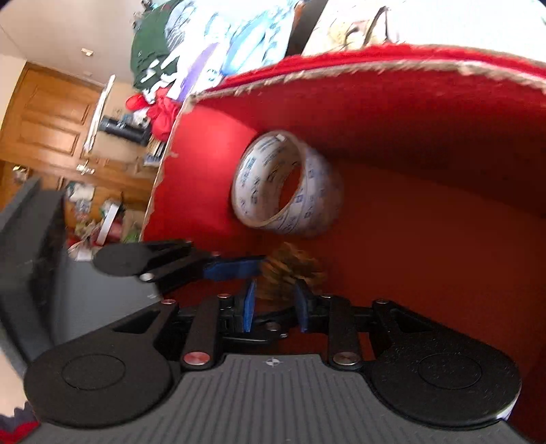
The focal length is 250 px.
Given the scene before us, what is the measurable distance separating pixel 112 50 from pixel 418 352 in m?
1.550

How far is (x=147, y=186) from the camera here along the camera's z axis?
2.282 meters

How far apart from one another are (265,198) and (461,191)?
0.175 metres

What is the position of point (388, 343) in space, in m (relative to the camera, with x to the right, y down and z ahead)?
(0.034, 0.036, 0.062)

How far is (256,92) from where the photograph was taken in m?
0.128

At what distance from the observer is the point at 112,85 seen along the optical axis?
83.3 centimetres

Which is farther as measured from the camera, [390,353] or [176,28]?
[176,28]

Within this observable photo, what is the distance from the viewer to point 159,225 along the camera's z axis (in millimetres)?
189

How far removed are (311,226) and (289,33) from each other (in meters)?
0.378

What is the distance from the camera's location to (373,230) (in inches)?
7.37

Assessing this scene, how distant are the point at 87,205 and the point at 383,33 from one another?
268.0cm

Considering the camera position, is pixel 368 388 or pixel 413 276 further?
pixel 413 276

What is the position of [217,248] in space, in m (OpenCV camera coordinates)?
(-0.053, 0.026, 0.234)

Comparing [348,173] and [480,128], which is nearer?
[480,128]

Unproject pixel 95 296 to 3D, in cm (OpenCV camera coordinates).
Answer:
(-9.8, 4.1, 11.0)

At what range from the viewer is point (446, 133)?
88mm

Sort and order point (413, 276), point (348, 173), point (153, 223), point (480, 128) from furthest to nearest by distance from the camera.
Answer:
point (348, 173), point (153, 223), point (413, 276), point (480, 128)

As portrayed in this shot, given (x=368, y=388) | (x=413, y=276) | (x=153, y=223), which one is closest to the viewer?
(x=368, y=388)

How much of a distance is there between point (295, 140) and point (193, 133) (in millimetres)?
80

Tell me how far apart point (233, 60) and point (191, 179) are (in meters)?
0.333

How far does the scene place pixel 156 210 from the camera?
0.602ft

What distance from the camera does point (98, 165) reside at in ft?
6.341

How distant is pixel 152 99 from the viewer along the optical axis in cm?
59.6
